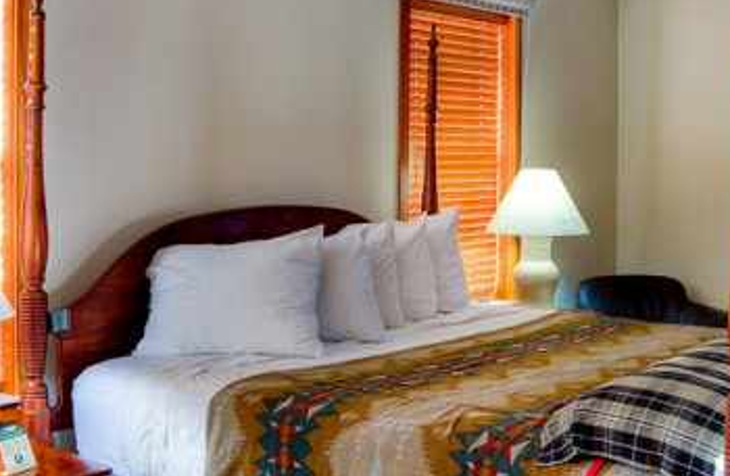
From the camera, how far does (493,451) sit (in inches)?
94.5

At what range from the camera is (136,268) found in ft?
11.9

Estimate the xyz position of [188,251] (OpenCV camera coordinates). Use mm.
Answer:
(-568, 40, 3572)

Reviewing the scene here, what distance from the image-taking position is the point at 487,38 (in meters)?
5.34

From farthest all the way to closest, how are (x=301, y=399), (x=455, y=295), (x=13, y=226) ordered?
(x=455, y=295)
(x=13, y=226)
(x=301, y=399)

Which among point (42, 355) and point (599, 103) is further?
point (599, 103)

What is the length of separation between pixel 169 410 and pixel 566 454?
1.24 meters

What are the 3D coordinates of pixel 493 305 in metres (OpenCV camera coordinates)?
(0.53, 0.28, 4.46)

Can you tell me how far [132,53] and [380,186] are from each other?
4.52 ft

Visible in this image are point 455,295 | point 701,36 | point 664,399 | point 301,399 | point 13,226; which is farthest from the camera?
point 701,36

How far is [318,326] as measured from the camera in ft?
12.0

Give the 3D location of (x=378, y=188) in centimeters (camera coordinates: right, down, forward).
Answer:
(6, -21, 467)

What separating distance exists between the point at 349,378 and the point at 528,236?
2.22 metres

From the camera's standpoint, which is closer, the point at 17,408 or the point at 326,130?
the point at 17,408

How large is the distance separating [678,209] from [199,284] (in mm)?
3550

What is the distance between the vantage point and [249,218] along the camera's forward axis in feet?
13.1

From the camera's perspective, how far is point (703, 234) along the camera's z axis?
19.9 feet

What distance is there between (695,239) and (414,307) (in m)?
2.65

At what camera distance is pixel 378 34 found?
463 centimetres

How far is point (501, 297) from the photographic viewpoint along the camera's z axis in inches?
217

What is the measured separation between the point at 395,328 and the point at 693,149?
2.90 metres

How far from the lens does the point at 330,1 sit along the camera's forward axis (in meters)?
4.39

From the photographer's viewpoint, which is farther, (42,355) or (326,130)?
(326,130)
